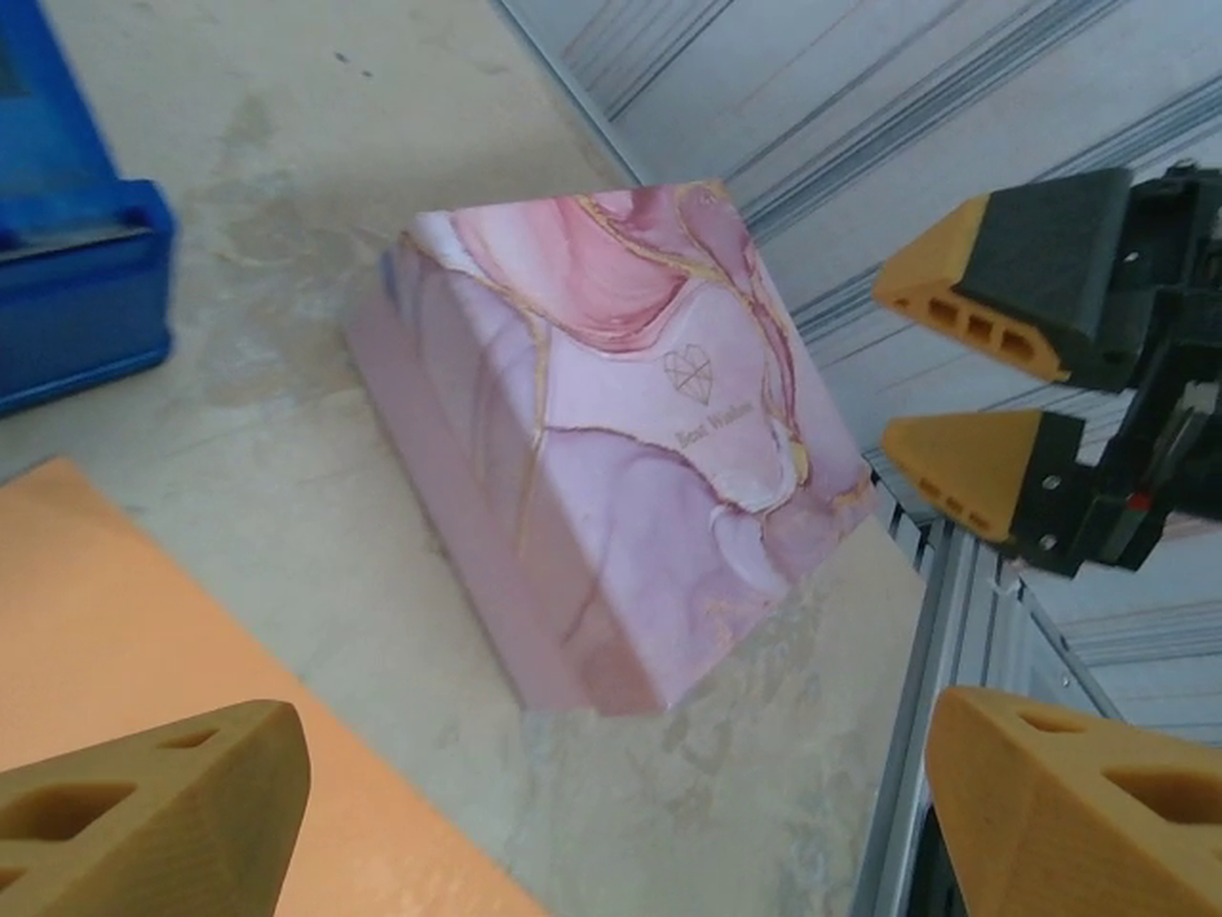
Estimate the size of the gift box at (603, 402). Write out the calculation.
Physical span ≈ 14.6 cm
Edges: (504, 205), (727, 650)
Span in pixels = √((727 − 504)² + (650 − 205)²) = 498 px
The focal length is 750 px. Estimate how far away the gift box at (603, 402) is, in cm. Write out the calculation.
Distance = focal length × physical span / span in pixels = 750 × 14.6 / 498 = 22.0 cm
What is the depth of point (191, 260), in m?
0.225
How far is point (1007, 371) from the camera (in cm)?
43.8
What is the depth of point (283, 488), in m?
0.221
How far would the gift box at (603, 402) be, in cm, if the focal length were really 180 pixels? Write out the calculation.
Distance = focal length × physical span / span in pixels = 180 × 14.6 / 498 = 5.3 cm
